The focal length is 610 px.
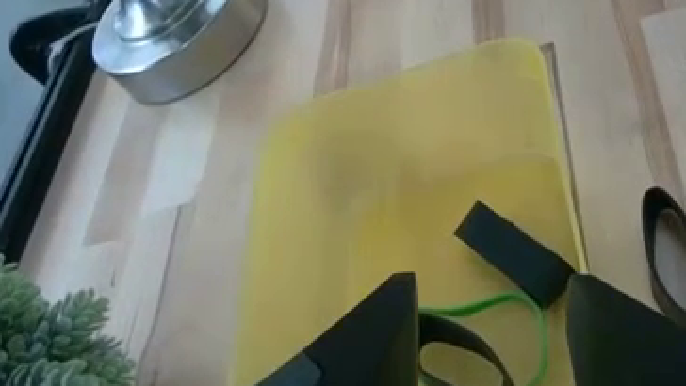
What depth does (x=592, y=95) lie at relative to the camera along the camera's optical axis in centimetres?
27.8

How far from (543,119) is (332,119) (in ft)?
0.307

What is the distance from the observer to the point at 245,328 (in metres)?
0.228

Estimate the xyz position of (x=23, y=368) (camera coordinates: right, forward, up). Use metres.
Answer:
(-0.108, 0.228, -0.060)

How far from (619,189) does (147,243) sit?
0.270m

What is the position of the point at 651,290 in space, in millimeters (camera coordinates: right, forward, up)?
(119, 220, -38)

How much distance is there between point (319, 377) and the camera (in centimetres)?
6.9

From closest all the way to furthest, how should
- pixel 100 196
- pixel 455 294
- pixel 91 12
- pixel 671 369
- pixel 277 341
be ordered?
1. pixel 671 369
2. pixel 277 341
3. pixel 455 294
4. pixel 100 196
5. pixel 91 12

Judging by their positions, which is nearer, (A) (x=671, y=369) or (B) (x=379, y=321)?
(A) (x=671, y=369)

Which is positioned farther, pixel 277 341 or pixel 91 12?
pixel 91 12

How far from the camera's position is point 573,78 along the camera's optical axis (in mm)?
289

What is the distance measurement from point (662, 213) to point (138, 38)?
355 mm

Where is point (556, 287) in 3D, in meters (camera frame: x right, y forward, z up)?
(0.084, 0.229, -0.037)

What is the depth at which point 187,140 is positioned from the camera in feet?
1.366

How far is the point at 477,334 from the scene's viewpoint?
247mm

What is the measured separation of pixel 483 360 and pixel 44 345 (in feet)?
0.552

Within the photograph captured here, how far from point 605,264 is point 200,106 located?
29.2cm

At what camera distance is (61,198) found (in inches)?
17.71

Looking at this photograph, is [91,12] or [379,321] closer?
[379,321]

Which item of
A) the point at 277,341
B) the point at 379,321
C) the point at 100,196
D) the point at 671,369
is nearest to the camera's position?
the point at 671,369

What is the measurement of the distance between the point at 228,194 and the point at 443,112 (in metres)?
0.153

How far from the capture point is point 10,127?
2.398 meters

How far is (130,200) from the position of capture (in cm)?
41.3
